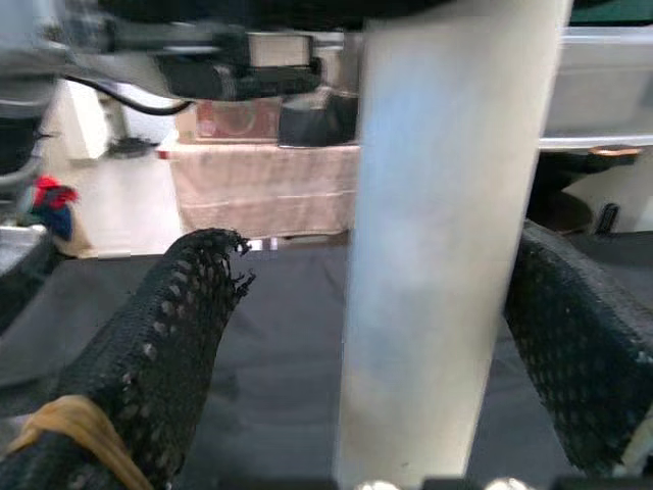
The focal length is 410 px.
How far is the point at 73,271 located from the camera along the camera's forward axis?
402 millimetres

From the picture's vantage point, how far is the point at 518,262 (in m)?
0.080

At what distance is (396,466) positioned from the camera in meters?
0.089

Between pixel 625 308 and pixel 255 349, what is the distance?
11.24 inches

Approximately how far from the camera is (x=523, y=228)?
0.271 ft

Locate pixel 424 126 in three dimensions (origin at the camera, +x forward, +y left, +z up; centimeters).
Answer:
(6.5, -1.5, 1.8)

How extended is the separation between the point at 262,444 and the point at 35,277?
0.289 meters

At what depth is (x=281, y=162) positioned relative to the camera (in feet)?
2.958

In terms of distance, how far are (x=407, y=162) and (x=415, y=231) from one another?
0.038 feet

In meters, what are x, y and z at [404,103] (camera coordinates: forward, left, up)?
(0.065, -0.012, 0.022)

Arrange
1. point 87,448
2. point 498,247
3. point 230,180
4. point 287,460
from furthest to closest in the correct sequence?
1. point 230,180
2. point 287,460
3. point 498,247
4. point 87,448

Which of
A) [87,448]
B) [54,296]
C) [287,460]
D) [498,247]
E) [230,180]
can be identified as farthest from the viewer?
[230,180]

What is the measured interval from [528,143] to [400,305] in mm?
35

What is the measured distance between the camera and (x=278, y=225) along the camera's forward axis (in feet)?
3.153

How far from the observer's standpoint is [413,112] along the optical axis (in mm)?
65

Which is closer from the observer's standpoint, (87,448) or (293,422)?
(87,448)

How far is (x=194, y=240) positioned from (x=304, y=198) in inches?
34.00

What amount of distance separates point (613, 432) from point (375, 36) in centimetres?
7.1

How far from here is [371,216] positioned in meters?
0.077

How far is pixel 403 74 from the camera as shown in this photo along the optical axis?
0.211 feet

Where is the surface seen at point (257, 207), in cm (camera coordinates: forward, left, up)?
(93.6, 15.7, 7.5)

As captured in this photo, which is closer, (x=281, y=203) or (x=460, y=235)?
(x=460, y=235)

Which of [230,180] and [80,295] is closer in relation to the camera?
[80,295]
